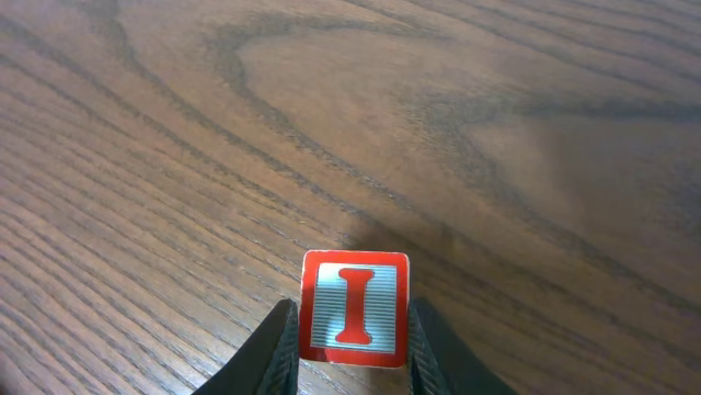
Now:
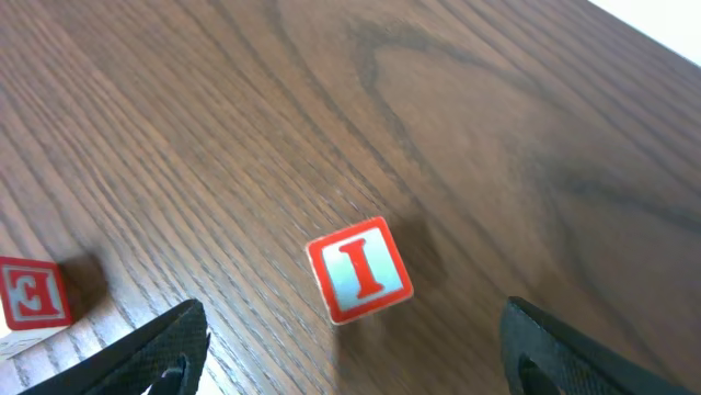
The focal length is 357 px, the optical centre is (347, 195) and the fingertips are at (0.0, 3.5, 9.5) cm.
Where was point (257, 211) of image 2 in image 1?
[155, 260]
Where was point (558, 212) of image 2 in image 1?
[474, 148]
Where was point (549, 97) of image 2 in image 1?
[429, 32]
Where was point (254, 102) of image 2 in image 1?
[127, 147]
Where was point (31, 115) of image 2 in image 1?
out of view
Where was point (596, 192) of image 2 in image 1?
[508, 113]
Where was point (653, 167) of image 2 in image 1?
[560, 65]
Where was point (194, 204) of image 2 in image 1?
[86, 277]
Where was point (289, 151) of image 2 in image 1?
[174, 185]
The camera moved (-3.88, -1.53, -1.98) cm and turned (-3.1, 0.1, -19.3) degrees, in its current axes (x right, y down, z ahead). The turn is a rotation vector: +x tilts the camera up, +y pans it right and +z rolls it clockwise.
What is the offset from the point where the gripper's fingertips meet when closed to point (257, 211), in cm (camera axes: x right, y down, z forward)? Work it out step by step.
Match in image 1: (155, 260)
Lens distortion: small
Corrected for the turn = (155, 260) rotated by (3.1, -0.1, 19.3) degrees = (147, 174)
Shift in x = 147 − 257 = -110 px
Pixels from centre = 147 − 347 = -200 px
Depth = (focal length × move right − pixels from centre × move ahead) ÷ shift = (357 × (-3.88) − (-200) × (-1.98)) ÷ (-110) = (-1385.16 − 396) ÷ (-110) = -1781.16 ÷ (-110) = 16.2 cm
Right of the camera = (x − centre x) × depth ÷ focal length = (257 − 347) × 16.2 ÷ 357 = -4.1 cm
Down from the camera = (y − centre y) × depth ÷ focal length = (211 − 195) × 16.2 ÷ 357 = 0.7 cm
From the fingertips = (right, down, depth) − fingertips = (-4.1, 0.7, 16.2) − (0.0, 3.5, 9.5) = (-4.1, -2.8, 6.7) cm
Between the fingers? no
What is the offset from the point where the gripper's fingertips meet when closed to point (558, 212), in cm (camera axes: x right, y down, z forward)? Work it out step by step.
Match in image 1: (474, 148)
Lens distortion: small
Corrected for the turn = (474, 148) rotated by (3.1, -0.1, 19.3) degrees = (486, 174)
Shift in x = 486 − 558 = -72 px
Pixels from centre = 486 − 347 = 139 px
Depth = (focal length × move right − pixels from centre × move ahead) ÷ shift = (357 × (-3.88) − 139 × (-1.98)) ÷ (-72) = (-1385.16 − (-275.22)) ÷ (-72) = -1109.94 ÷ (-72) = 15.4 cm
Right of the camera = (x − centre x) × depth ÷ focal length = (558 − 347) × 15.4 ÷ 357 = 9.1 cm
Down from the camera = (y − centre y) × depth ÷ focal length = (212 − 195) × 15.4 ÷ 357 = 0.7 cm
From the fingertips = (right, down, depth) − fingertips = (9.1, 0.7, 15.4) − (0.0, 3.5, 9.5) = (9.1, -2.8, 5.9) cm
Between the fingers? no
